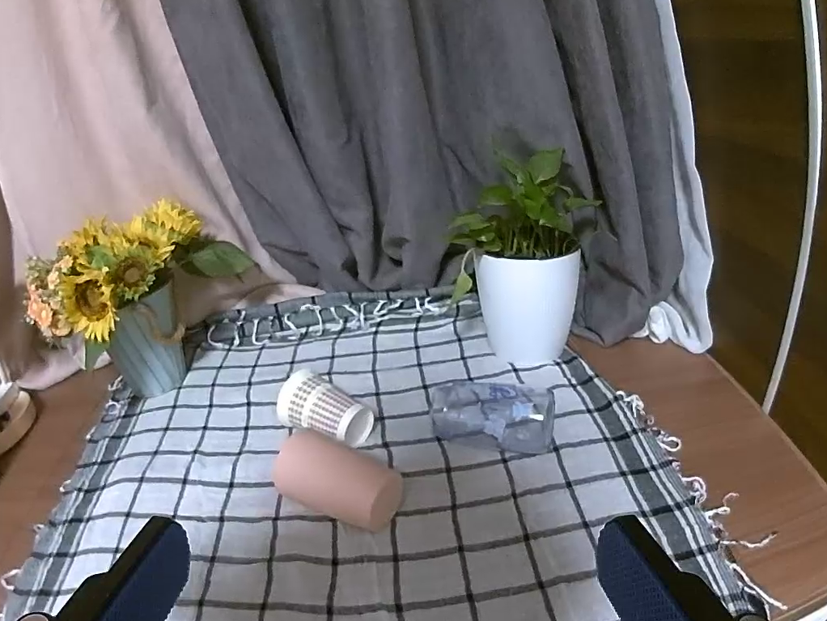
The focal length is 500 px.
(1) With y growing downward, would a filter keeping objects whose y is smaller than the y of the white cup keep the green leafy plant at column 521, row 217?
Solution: Yes
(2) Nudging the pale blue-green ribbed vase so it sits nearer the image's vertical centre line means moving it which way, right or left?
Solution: Right
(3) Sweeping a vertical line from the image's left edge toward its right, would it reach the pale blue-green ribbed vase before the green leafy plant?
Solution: Yes
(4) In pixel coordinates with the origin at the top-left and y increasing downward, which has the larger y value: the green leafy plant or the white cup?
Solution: The white cup
